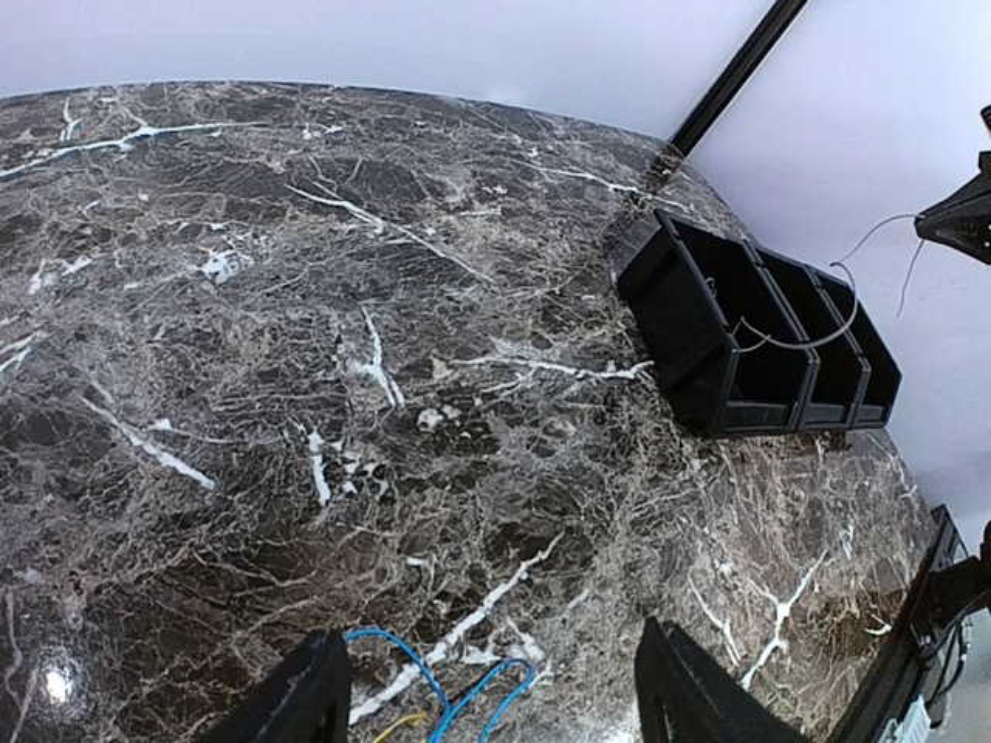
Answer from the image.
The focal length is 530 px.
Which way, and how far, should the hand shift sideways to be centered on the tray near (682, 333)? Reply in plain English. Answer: Seen from the wrist camera, the tray near (682, 333) is offset from the fingertips by 14.5cm to the right.
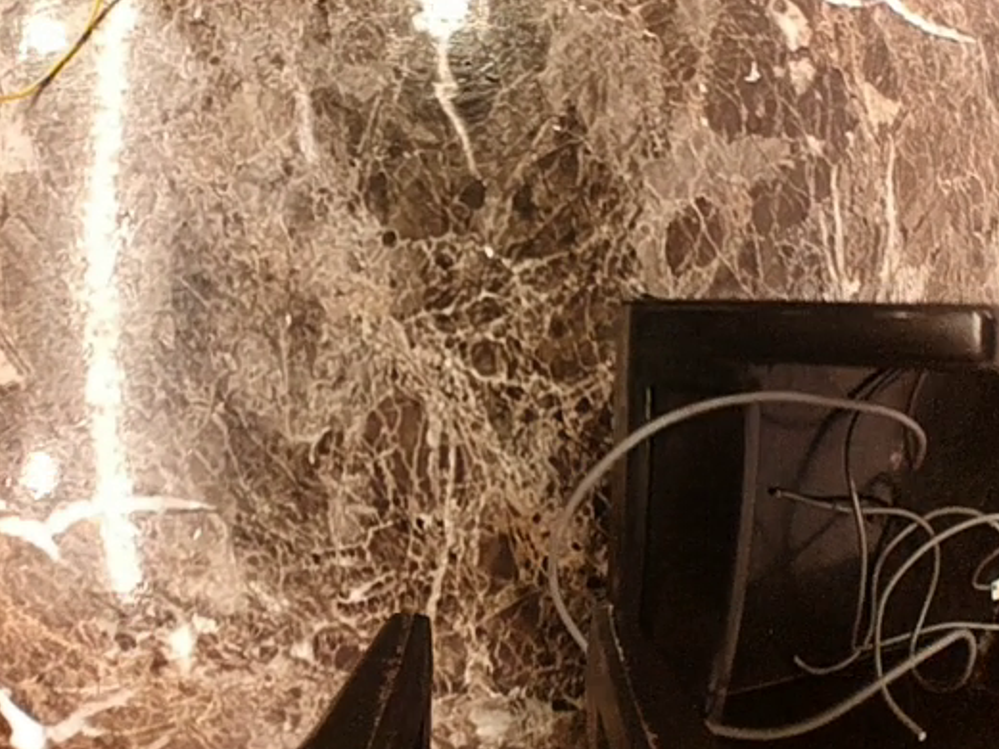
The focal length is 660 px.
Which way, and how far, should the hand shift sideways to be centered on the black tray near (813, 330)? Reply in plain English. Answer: Seen from the wrist camera, the black tray near (813, 330) is offset from the fingertips by 4.8cm to the right.
